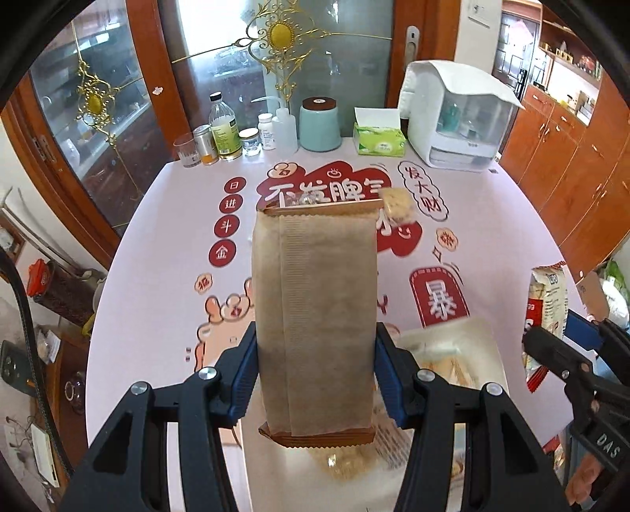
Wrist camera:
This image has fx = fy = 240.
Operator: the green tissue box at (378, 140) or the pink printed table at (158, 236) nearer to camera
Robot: the pink printed table
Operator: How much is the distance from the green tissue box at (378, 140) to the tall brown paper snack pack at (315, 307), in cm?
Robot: 58.1 centimetres
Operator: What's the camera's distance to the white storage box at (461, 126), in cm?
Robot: 44.3 centimetres
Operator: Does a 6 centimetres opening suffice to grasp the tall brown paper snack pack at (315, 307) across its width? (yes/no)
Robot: yes
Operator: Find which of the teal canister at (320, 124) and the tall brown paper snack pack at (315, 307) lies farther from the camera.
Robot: the teal canister
